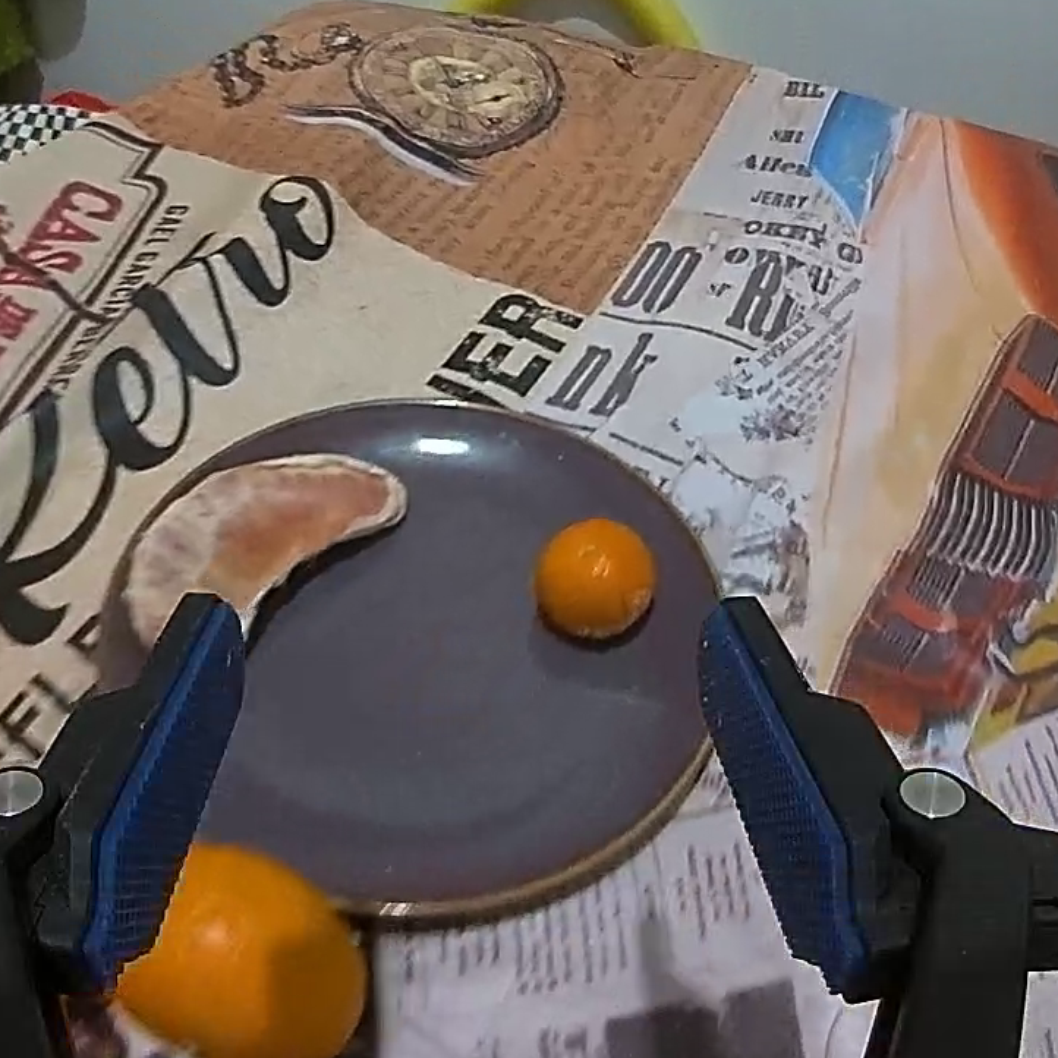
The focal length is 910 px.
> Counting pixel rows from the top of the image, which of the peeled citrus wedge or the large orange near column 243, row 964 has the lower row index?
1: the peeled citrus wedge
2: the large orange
1
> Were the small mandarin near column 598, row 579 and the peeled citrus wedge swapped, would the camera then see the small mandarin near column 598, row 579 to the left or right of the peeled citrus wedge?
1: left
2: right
1
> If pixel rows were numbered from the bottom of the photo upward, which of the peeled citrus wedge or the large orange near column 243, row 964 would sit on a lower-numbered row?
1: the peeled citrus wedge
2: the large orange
2
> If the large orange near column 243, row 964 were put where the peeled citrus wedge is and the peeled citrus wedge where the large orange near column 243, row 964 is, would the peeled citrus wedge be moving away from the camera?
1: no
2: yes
1
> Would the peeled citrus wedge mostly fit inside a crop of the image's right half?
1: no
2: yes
1
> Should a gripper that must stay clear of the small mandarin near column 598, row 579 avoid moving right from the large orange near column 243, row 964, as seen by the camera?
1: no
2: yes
2
